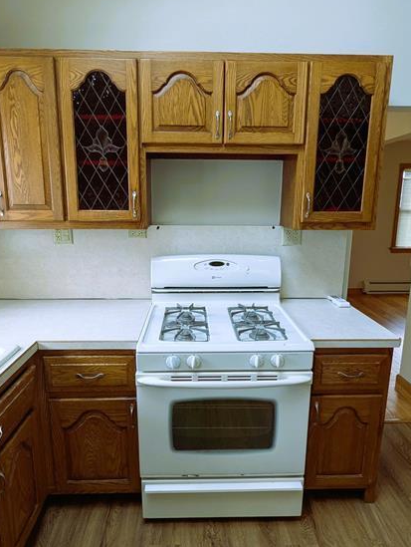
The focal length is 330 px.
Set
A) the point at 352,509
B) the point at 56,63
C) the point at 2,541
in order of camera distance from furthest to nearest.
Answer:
the point at 352,509 → the point at 56,63 → the point at 2,541

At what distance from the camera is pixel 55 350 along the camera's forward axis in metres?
1.51

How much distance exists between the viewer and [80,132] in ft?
5.26

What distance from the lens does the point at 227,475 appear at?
1594 mm

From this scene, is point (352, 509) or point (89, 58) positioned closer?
point (89, 58)

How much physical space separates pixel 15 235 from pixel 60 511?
150 cm

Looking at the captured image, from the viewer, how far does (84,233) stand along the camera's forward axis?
1.99 meters

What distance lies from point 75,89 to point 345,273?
187cm

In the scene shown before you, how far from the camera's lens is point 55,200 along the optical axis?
64.7 inches

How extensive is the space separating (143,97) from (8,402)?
1.42 meters

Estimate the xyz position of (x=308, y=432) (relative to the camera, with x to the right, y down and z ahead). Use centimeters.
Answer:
(49, 75, 162)

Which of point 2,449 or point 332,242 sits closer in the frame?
point 2,449

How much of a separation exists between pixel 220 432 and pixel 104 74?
175 cm

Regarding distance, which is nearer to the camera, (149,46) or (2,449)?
(2,449)

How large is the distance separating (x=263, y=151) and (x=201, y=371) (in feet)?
3.57

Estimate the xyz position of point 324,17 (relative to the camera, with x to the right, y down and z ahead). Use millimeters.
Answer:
(660, -1420, 1823)

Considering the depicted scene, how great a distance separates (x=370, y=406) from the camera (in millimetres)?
1634

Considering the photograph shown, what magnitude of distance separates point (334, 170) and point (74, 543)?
2173 millimetres

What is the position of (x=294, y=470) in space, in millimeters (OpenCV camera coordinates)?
(413, 923, 1618)

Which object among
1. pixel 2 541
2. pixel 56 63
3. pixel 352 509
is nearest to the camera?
pixel 2 541

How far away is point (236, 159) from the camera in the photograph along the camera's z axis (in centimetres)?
196

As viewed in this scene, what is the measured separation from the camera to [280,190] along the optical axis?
2031 millimetres

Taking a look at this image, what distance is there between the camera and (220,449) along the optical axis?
1581mm
